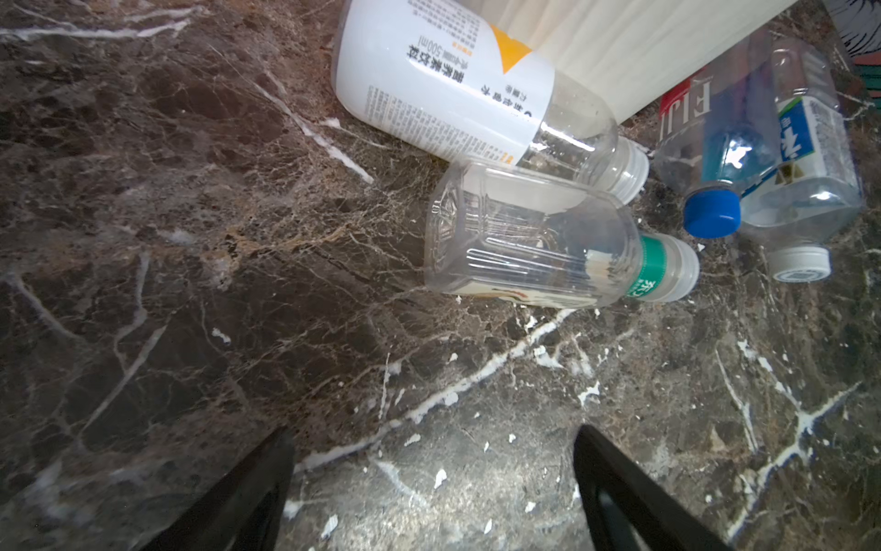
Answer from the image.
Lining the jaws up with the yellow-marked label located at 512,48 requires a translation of 42mm right and 108mm up.
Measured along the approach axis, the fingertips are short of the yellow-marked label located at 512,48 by 117mm.
